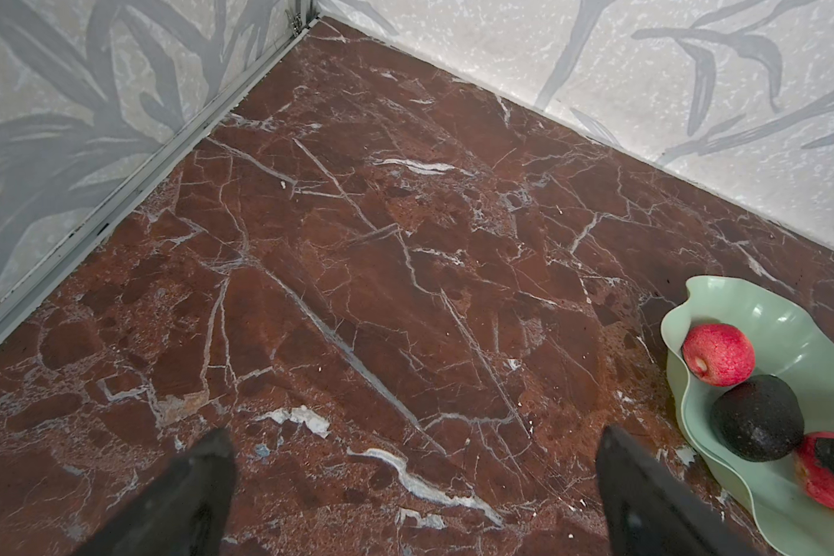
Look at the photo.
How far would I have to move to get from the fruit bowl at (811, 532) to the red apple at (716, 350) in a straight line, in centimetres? The distance is about 14 cm.
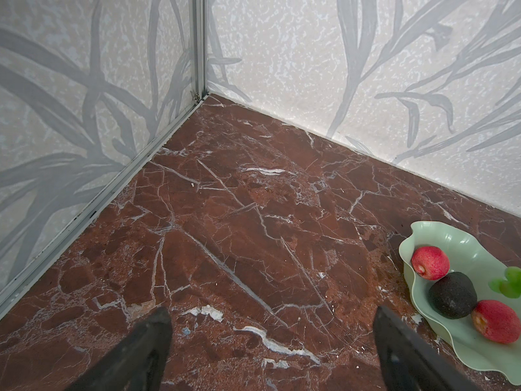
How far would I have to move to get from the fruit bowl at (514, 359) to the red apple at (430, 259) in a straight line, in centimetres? The distance is about 16 cm.
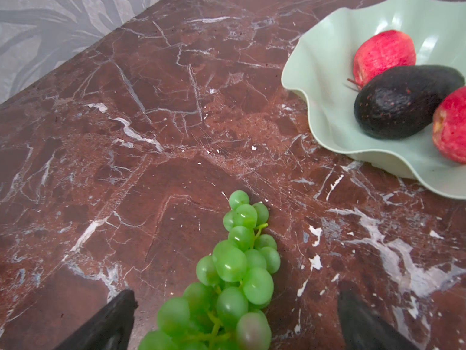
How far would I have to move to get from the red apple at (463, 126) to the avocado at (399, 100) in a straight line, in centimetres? The distance is about 4 cm.
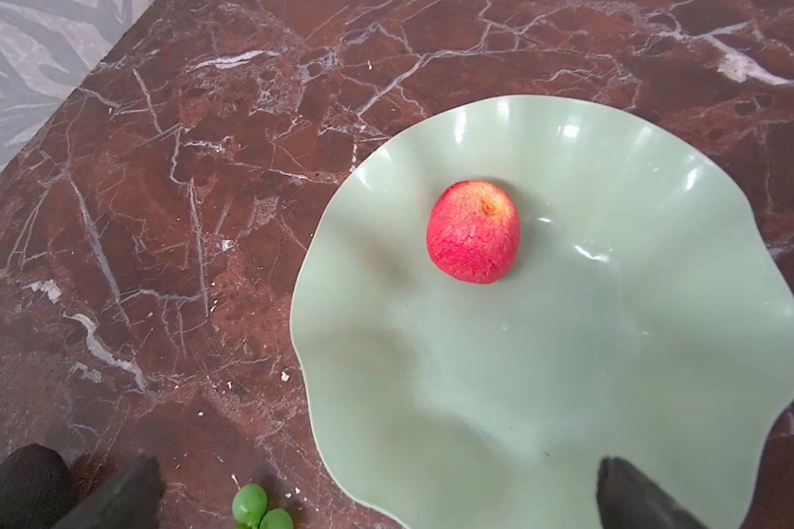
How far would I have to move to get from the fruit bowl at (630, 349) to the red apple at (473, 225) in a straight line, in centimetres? The distance is about 10 cm.
